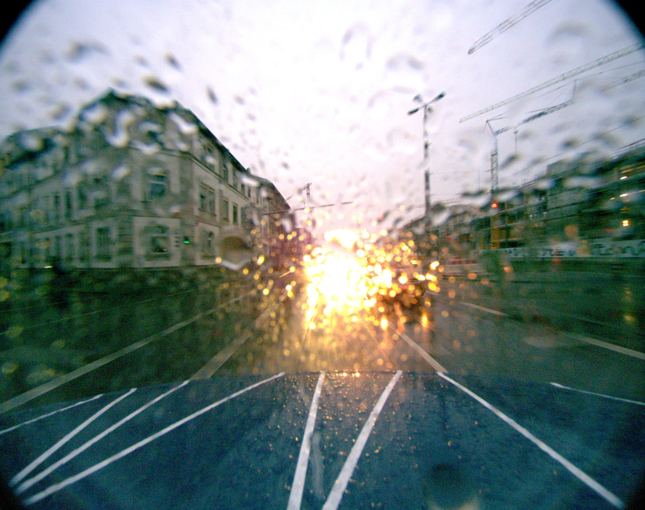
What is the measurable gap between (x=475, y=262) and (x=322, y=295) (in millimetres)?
9578

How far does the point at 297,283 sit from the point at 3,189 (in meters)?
41.0

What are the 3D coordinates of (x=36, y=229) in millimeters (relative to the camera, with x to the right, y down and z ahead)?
(-28965, -2813, 22818)

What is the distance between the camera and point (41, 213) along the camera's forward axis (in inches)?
862

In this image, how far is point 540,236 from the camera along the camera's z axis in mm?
48450

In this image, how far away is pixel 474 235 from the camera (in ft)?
52.2

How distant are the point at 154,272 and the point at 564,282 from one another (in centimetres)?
2425

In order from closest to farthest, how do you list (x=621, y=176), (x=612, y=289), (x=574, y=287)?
(x=574, y=287) → (x=612, y=289) → (x=621, y=176)

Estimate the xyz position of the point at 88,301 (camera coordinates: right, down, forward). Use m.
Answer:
(-17.57, 3.26, 16.88)

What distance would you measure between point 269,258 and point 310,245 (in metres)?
34.5

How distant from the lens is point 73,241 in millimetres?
19071

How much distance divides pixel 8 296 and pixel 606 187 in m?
87.2

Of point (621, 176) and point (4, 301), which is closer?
point (4, 301)

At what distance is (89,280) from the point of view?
16576mm

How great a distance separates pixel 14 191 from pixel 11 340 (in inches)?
1410

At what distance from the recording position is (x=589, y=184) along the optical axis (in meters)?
39.3

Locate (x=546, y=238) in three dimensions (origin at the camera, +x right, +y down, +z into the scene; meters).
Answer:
(46.82, -4.07, 47.61)

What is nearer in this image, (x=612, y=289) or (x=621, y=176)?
(x=612, y=289)

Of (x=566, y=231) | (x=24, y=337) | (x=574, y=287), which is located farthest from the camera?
(x=566, y=231)

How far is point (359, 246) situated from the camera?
69101 mm

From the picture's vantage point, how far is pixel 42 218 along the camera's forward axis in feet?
71.8

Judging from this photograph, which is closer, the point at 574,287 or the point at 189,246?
the point at 574,287

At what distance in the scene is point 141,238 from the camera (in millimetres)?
15093
